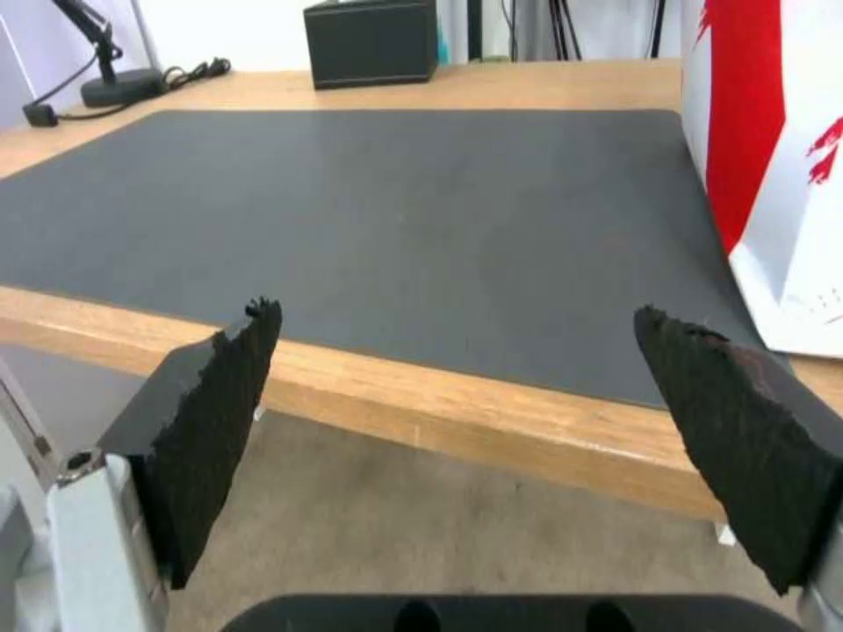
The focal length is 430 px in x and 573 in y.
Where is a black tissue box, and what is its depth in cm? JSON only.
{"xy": [371, 39], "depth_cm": 69.3}
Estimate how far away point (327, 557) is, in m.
1.052
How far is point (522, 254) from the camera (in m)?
0.347
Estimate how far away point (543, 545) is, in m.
1.032
